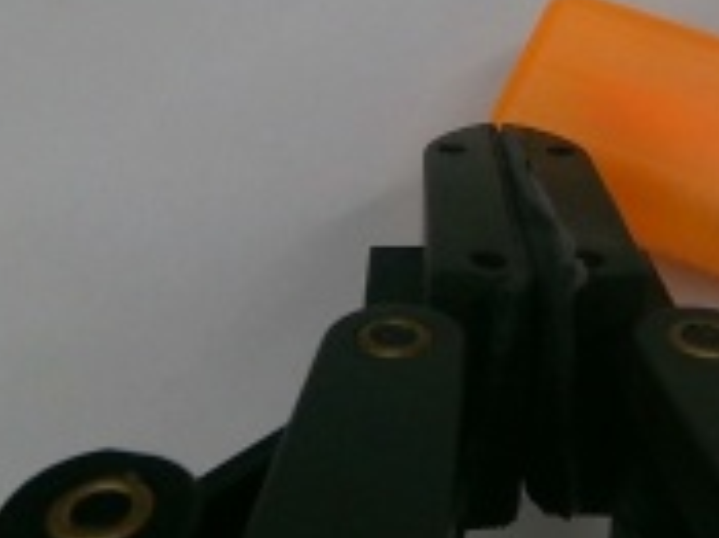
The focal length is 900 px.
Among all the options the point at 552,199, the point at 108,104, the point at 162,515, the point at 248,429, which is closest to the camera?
the point at 162,515

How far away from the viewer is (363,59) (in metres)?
0.14

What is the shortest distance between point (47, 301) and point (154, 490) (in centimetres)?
8.0

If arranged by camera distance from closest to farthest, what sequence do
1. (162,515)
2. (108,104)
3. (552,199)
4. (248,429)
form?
(162,515) → (552,199) → (248,429) → (108,104)

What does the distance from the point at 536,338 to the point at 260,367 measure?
0.05m

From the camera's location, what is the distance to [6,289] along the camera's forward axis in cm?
14.0

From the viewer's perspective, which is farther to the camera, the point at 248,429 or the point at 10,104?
the point at 10,104

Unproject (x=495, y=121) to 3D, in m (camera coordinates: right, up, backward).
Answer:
(0.017, 0.018, -0.106)

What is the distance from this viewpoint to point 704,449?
0.202 ft

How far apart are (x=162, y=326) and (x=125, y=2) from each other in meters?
0.06

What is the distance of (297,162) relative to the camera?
135 mm

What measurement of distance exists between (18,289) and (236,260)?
0.03 meters

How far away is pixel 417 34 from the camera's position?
0.14m

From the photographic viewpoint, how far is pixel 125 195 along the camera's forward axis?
0.460 feet

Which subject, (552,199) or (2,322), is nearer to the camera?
(552,199)

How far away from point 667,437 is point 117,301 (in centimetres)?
9.0

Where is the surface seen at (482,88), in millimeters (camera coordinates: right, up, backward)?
(19, 27, -132)

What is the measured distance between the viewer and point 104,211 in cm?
14.0

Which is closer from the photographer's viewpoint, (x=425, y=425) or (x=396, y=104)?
(x=425, y=425)

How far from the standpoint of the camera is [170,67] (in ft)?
0.48

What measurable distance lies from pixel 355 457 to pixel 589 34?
0.203 feet

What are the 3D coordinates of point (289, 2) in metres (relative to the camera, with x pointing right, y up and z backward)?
(-0.011, 0.044, -0.146)

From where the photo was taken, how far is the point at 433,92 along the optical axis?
13.4 centimetres
